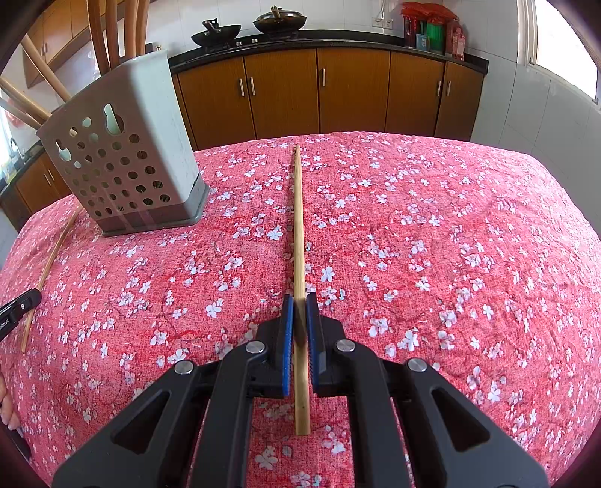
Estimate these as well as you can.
Q: I need the actual distance from point <310, 416> to point <468, 389>, not the on-screen one. (in inches) No need to be exact. Leave out the unit.
A: 3
Q: Judging from the image, how far is point <236, 127> from point <494, 194>, in inches? No need to be exact. Leave out the unit.
A: 51
Q: Is the gap between the camera and point <395, 231> smaller than 9in?
A: yes
Q: Say the depth of point <310, 416>. (in inches) No need to be exact. Leave out the unit.
A: 3
